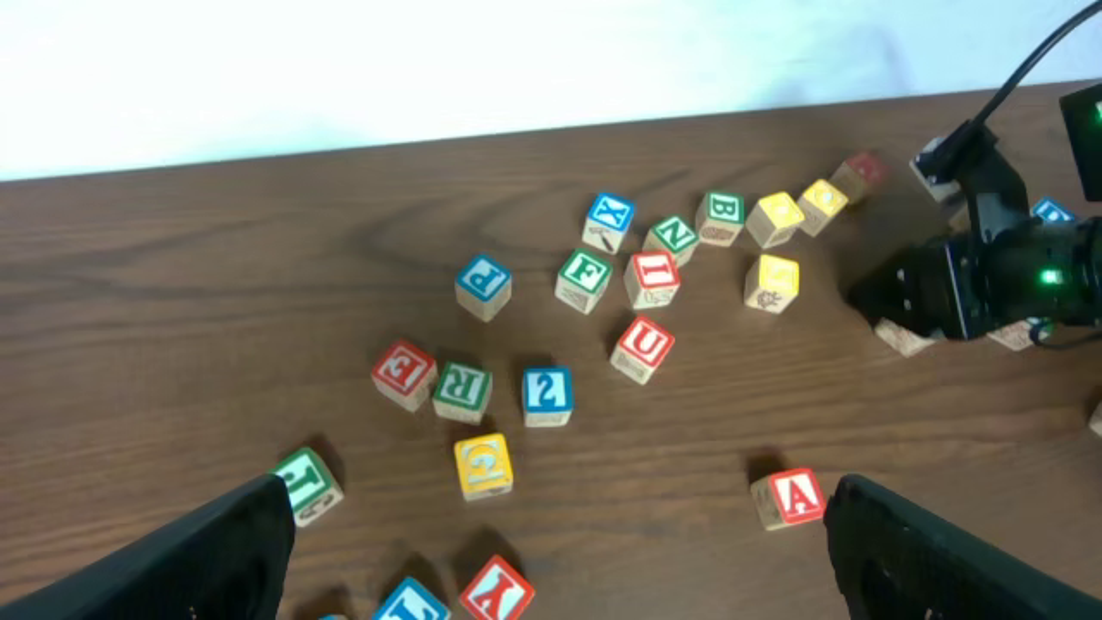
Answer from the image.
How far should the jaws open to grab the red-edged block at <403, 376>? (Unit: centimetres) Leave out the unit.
3.6

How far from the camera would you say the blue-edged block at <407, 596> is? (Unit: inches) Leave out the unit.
11.5

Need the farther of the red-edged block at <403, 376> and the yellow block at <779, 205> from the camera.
yellow block

